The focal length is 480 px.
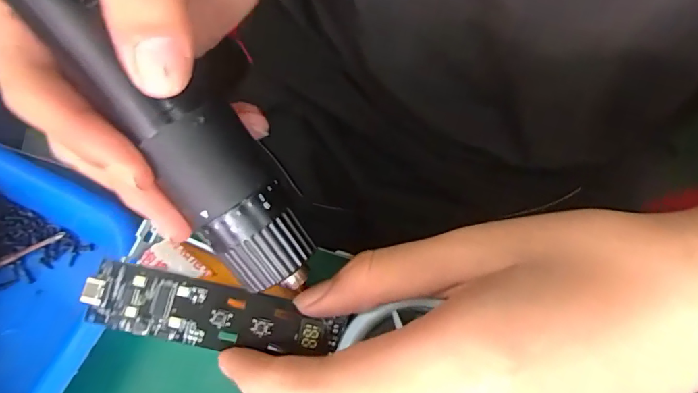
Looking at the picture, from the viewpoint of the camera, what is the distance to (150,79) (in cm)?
13.4

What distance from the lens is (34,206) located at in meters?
0.24

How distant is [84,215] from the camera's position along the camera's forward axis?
0.23 meters

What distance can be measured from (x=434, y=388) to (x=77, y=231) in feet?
0.64

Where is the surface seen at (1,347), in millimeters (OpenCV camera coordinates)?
(-161, 70, 221)

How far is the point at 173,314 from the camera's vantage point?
0.563 ft

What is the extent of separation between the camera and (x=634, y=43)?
24.6cm

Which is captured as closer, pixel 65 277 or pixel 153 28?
pixel 153 28

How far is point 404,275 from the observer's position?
0.16 m

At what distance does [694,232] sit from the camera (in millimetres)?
149

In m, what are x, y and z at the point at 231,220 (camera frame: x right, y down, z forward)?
(-0.038, 0.008, 0.153)

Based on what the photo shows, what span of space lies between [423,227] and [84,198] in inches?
9.88

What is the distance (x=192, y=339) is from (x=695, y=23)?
0.26 meters

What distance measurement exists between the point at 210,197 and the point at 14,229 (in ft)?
0.49

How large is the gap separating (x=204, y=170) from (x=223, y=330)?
60mm

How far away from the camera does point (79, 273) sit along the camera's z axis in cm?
23.2

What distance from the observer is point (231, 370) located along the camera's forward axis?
15.7 centimetres

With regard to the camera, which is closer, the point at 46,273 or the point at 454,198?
the point at 46,273

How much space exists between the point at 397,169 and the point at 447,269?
0.824 feet

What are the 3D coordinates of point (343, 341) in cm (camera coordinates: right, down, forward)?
(-0.2, 5.0, 16.4)

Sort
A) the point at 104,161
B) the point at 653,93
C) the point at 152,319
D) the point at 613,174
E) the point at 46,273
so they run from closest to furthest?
the point at 104,161 → the point at 152,319 → the point at 46,273 → the point at 653,93 → the point at 613,174

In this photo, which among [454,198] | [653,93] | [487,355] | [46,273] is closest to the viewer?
[487,355]

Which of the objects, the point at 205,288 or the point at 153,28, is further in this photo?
the point at 205,288
